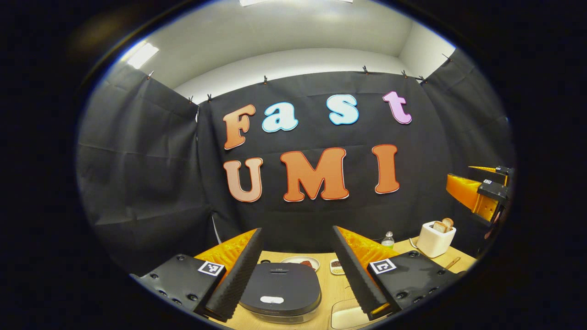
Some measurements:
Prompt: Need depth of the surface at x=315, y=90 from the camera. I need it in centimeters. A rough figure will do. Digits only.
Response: 88

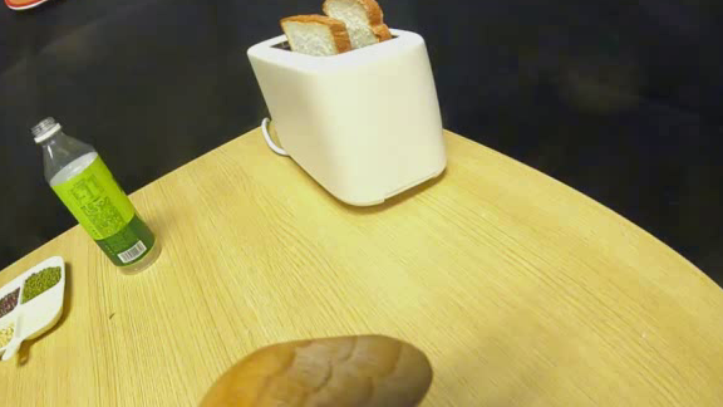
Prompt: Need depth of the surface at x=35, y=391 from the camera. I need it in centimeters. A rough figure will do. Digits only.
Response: 25

